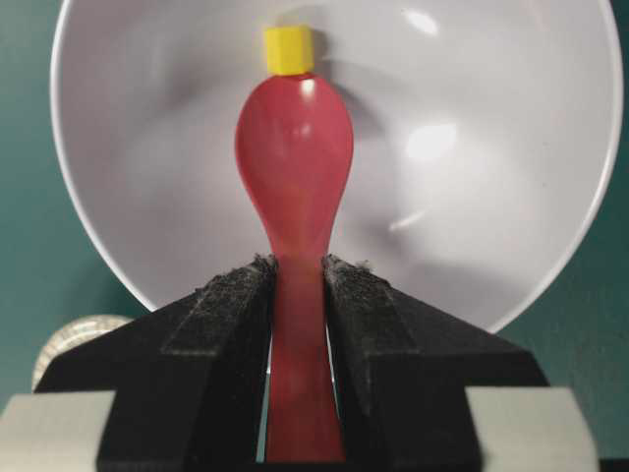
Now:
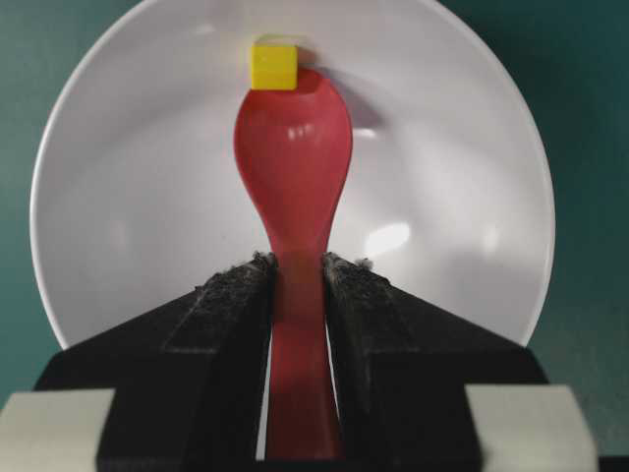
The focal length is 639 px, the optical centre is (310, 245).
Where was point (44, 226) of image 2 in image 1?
[70, 58]
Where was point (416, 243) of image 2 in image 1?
[457, 147]
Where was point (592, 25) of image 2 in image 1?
out of view
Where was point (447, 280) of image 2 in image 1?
[487, 188]
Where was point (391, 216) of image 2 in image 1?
[434, 116]
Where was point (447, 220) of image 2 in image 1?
[496, 126]
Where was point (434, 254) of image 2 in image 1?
[476, 160]
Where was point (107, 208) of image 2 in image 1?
[136, 56]
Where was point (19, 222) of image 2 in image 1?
[25, 69]
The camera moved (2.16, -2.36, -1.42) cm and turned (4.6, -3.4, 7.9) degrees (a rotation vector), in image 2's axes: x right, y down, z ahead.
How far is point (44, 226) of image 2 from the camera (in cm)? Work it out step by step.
In image 1: (70, 58)
Lens distortion: small
With the camera's turn undone = (70, 58) rotated by (-4.6, 3.4, -7.9) degrees = (97, 146)
Disparity in y = 146 - 226 = -80 px
Pixels from centre = 146 - 245 = -99 px
Depth = (focal length * move down - pixels from centre * move ahead) / disparity = (639 * (-2.36) - (-99) * (-1.42)) / (-80) = (-1508.04 - 140.58) / (-80) = -1648.62 / (-80) = 20.6 cm
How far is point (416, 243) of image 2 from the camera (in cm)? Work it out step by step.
In image 1: (457, 147)
Lens distortion: small
With the camera's turn undone = (457, 147) rotated by (-4.6, 3.4, -7.9) degrees = (484, 176)
Disparity in x = 484 - 416 = 68 px
Pixels from centre = 484 - 310 = 174 px
Depth = (focal length * move right - pixels from centre * move ahead) / disparity = (639 * 2.16 - 174 * (-1.42)) / 68 = (1380.24 - (-247.08)) / 68 = 1627.32 / 68 = 23.9 cm
